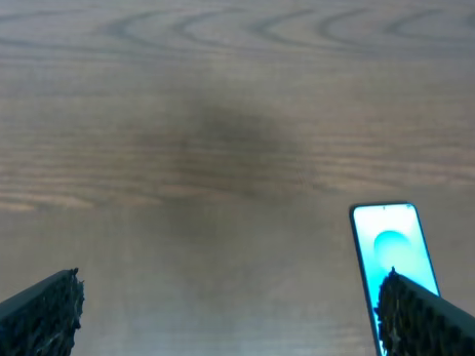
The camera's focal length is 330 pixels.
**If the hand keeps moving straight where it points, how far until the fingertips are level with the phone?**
21.9 cm.

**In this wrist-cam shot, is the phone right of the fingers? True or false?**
True.

